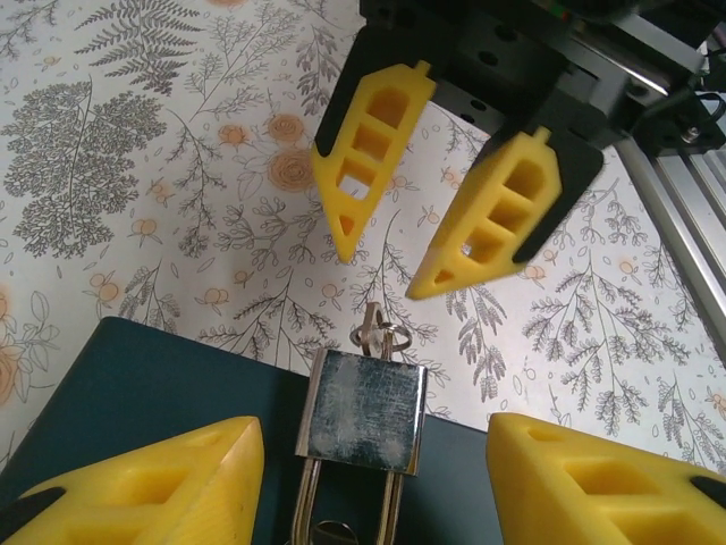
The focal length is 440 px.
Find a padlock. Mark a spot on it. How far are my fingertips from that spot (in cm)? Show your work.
Where the fingertips would meet: at (375, 435), depth ≈ 9.4 cm
Padlock: at (364, 411), depth ≈ 10.4 cm
Forward = object depth - fingertip depth = 10.4 - 9.4 = 1.0 cm
Right of the fingertips ≈ -0.2 cm
Down from the fingertips ≈ -0.2 cm
Distance = sqrt(forward^2 + right^2 + down^2) = sqrt(1.0^2 + (-0.2)^2 + (-0.2)^2) = 1.0 cm
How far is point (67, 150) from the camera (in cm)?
30.3
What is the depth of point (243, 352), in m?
0.249
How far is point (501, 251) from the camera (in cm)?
13.5
